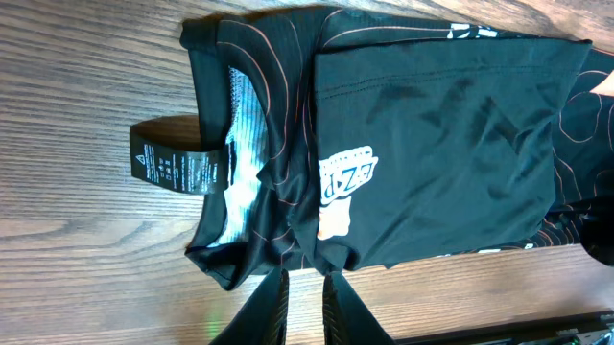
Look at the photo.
need to line up on the black care label, how much each way
A. right 6 centimetres, up 0 centimetres
B. left 6 centimetres, up 0 centimetres
B.
How far are the gripper fingertips from the fabric seen at (x=413, y=104)?
A. 25 centimetres
B. 53 centimetres
C. 12 centimetres
D. 6 centimetres
C.
Along the viewing direction, how far away is the black care label?
A. 24 centimetres
B. 56 centimetres
C. 37 centimetres
D. 16 centimetres
D.
